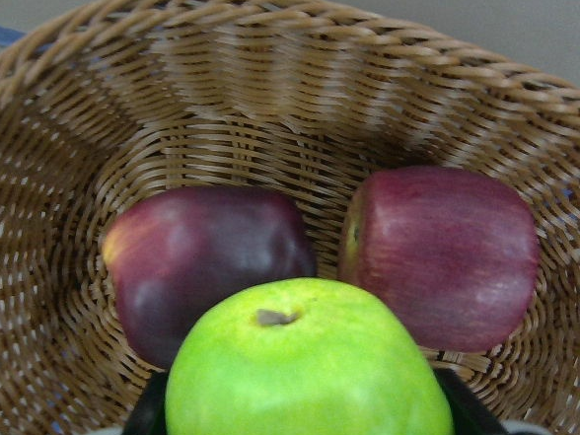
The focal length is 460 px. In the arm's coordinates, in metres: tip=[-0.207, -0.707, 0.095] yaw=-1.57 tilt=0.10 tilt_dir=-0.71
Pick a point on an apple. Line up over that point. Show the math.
Apple: at (300, 367)
Where the gripper would land: (297, 378)
Gap right in the image ≈ -0.005 m
Gap up in the image ≈ 0.021 m
Image right, in the arm's axes = (cos(yaw), sin(yaw)) = (cos(-1.57), sin(-1.57)) = (0.001, -1.000)
Image up, in the arm's axes = (-sin(yaw), cos(yaw)) = (1.000, 0.001)
Move = gap right * image right + gap up * image up = -0.005 * (0.001, -1.000) + 0.021 * (1.000, 0.001) = (0.021, 0.005) m
Target = tip + move = (-0.207, -0.707) + (0.021, 0.005) = (-0.186, -0.702) m
Distance to move = sqrt(0.021^2 + 0.005^2) = 0.022 m
Already lined up (within 0.02 m)? 0.022 >= 0.02, so no
